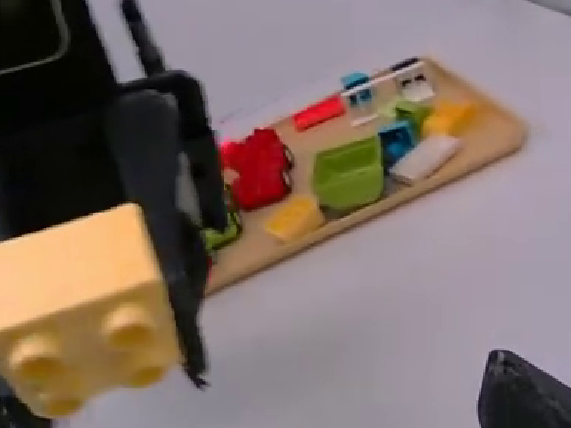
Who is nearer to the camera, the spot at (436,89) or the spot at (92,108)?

The spot at (92,108).

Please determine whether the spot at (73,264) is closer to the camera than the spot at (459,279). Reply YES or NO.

YES.

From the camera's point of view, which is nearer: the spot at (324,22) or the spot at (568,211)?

The spot at (568,211).

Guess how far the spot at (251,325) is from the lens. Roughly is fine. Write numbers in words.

Forty-nine centimetres.

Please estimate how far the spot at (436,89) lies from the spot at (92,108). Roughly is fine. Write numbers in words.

Fifty-six centimetres.

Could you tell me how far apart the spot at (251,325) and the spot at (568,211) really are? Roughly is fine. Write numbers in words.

Twenty-six centimetres.

